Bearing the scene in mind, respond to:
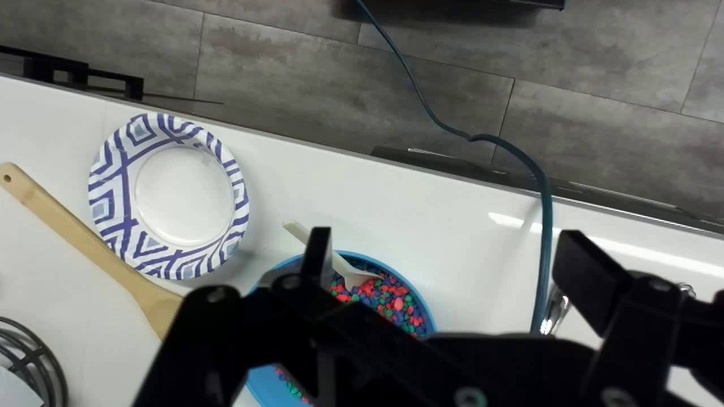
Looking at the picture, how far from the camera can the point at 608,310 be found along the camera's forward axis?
127mm

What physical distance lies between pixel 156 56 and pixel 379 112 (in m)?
0.682

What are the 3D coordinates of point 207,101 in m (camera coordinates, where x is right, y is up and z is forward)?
(-0.469, 0.308, 1.231)

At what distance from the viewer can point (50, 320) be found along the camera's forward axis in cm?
44.9

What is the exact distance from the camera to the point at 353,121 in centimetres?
121.2

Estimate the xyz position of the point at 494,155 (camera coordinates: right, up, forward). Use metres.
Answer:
(0.376, 0.145, 1.206)

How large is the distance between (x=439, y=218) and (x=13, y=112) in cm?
42.8

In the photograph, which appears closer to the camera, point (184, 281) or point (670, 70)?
point (184, 281)

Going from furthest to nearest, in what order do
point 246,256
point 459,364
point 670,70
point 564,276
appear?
point 670,70, point 246,256, point 564,276, point 459,364

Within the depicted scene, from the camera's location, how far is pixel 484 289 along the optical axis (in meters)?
0.401

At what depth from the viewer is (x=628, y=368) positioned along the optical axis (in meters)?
0.076

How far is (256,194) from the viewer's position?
1.320ft

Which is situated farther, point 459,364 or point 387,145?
point 387,145

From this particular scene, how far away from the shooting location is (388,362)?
3.11 inches

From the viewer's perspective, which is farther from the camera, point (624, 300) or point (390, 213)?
point (390, 213)

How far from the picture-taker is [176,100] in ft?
4.030

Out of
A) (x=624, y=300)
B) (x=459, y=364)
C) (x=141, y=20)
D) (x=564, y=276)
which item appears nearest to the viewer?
(x=459, y=364)

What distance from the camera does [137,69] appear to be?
48.85 inches

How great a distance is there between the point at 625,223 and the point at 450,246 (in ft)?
0.520

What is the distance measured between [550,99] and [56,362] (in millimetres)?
1202

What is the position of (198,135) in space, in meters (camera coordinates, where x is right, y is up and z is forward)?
(-0.145, 0.060, 0.360)

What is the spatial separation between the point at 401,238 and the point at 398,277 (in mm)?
63

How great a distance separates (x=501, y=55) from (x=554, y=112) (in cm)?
22.0
